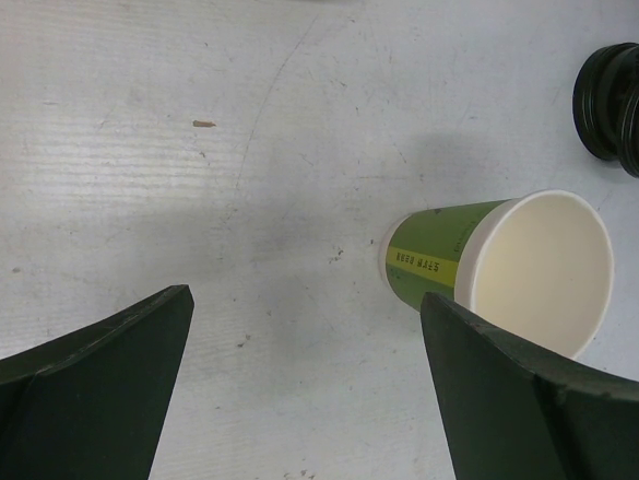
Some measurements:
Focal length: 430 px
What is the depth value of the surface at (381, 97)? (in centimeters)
28.0
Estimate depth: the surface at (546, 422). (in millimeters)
66
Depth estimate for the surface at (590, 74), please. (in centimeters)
32.7
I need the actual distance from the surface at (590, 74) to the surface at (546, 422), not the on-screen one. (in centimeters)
34.8
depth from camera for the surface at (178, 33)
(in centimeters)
23.5
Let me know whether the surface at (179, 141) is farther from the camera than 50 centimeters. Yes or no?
No.
